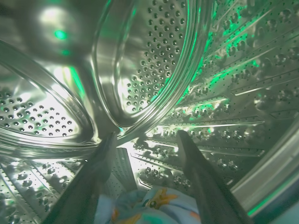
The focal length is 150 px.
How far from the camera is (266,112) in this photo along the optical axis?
0.622ft

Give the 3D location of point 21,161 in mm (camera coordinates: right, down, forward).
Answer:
(-243, 95, 283)

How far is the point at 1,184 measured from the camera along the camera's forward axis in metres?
0.241

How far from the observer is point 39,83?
0.890 feet

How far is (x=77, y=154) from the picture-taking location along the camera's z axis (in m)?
0.339

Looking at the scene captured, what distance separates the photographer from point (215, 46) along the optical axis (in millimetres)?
257

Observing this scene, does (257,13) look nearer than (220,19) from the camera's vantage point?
Yes

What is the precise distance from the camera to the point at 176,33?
0.966 feet

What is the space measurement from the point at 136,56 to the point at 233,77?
0.185 meters

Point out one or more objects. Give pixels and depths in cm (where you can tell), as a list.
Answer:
- blue printed garment (153, 207)
- steel drum (13, 99): 27.0 cm

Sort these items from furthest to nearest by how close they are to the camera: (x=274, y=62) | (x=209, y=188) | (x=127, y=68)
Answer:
(x=127, y=68) > (x=274, y=62) > (x=209, y=188)

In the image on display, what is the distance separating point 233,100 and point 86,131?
29.9cm

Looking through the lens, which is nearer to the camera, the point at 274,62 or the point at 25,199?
the point at 274,62

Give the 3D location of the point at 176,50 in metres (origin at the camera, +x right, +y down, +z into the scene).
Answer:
(0.055, -0.128, 0.312)

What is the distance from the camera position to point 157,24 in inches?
11.15

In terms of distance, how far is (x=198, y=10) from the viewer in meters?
0.259

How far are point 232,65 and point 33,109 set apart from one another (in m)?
0.363

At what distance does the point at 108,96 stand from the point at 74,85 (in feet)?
0.229
